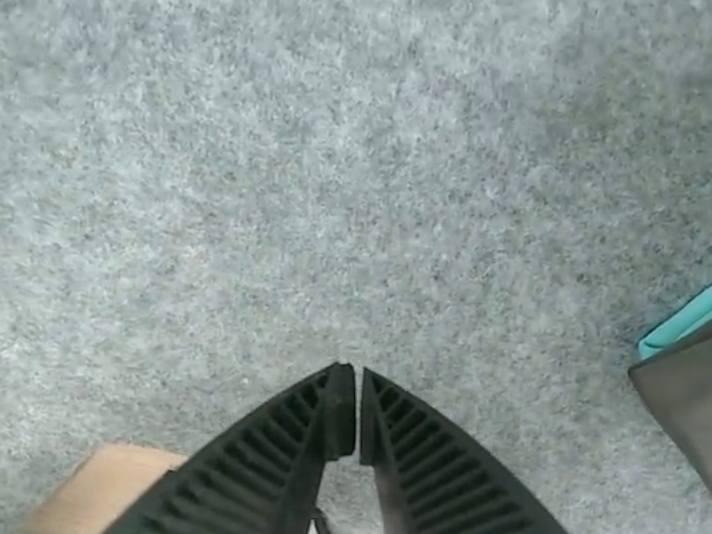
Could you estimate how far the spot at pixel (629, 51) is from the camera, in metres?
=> About 0.206 metres.
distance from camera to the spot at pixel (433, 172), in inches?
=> About 8.7 inches.
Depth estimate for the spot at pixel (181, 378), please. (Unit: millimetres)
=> About 248 millimetres.
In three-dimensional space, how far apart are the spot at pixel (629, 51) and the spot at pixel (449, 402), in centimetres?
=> About 14.8 centimetres.
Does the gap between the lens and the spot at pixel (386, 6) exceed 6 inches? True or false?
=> True.
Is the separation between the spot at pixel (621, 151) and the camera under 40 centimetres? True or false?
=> True.
